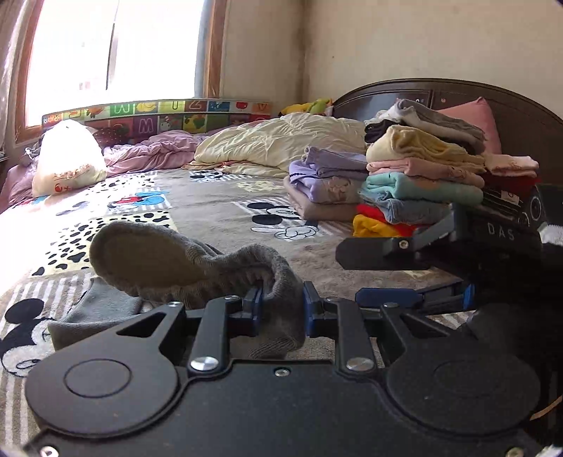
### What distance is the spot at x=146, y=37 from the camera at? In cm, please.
127.2

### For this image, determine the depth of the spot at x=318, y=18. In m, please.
1.559

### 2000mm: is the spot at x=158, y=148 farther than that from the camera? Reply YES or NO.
NO.

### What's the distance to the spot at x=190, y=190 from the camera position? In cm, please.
81.3

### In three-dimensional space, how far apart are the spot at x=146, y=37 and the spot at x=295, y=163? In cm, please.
160.3

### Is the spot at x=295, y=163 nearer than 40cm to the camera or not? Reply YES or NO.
NO.

